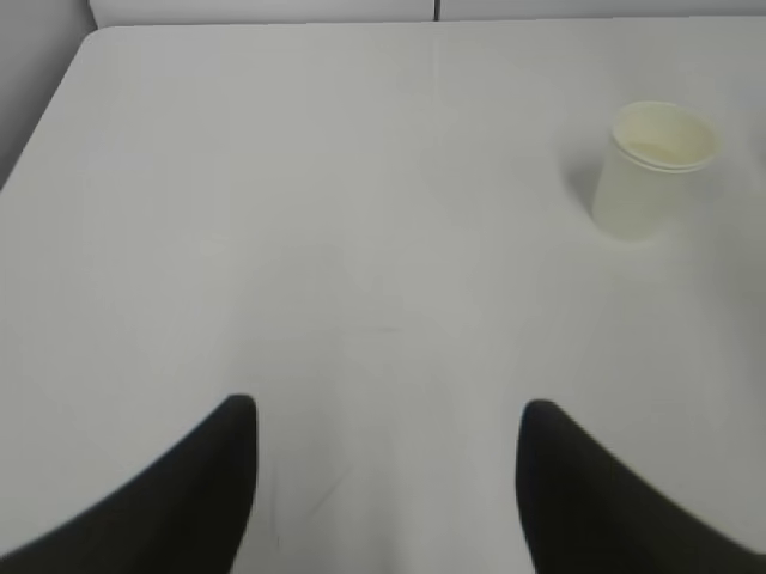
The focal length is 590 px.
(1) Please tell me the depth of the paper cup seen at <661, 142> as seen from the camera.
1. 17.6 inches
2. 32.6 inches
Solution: 1. 17.6 inches
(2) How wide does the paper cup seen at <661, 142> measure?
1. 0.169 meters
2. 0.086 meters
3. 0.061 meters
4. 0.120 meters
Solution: 3. 0.061 meters
